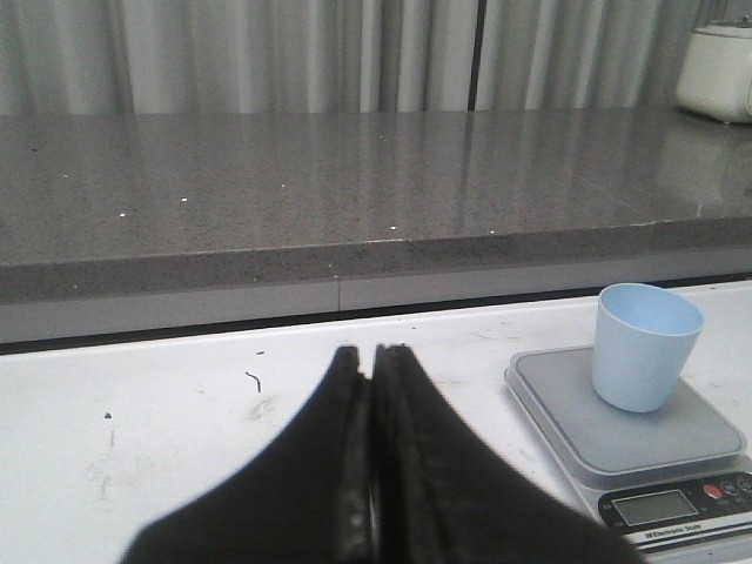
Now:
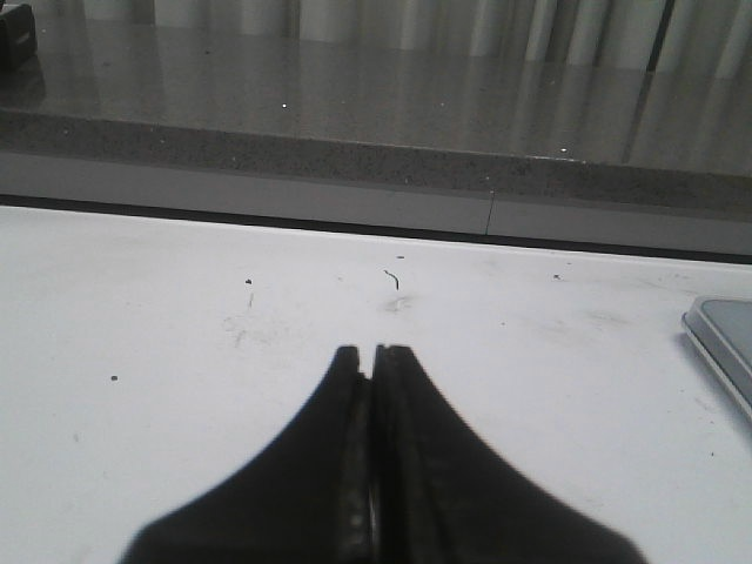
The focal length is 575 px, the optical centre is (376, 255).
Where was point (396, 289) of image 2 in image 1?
[258, 392]
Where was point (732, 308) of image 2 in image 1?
[540, 361]
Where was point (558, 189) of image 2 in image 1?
[394, 265]
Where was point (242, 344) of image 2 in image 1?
[108, 493]
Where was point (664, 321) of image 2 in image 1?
[493, 374]
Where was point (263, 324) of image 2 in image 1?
[128, 464]
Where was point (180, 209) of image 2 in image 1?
[25, 342]
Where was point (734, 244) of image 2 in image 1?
[546, 284]
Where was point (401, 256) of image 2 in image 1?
[261, 352]
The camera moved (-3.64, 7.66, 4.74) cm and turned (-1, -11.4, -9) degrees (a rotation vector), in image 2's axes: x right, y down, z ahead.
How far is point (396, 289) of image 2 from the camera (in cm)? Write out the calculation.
Same point in image 1: (258, 392)
Lens distortion: small
Without the rotation = (258, 392) rotated by (1, 11.4, 9) degrees = (355, 368)
Shift in y = 368 - 289 = 79 px
Pixels from centre = 368 - 255 = 113 px
Depth = (focal length × move down - pixels from centre × move ahead) / shift = (575 × 7.66 - 113 × 4.74) / 79 = (4404.5 - 535.62) / 79 = 3868.88 / 79 = 49.0 cm
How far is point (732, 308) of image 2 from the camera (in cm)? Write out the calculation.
Same point in image 1: (540, 361)
Lens distortion: small
Without the rotation = (540, 361) rotated by (1, 11.4, 9) degrees = (652, 394)
Shift in y = 394 - 308 = 86 px
Pixels from centre = 394 - 255 = 139 px
Depth = (focal length × move down - pixels from centre × move ahead) / shift = (575 × 7.66 - 139 × 4.74) / 86 = (4404.5 - 658.86) / 86 = 3745.64 / 86 = 43.6 cm
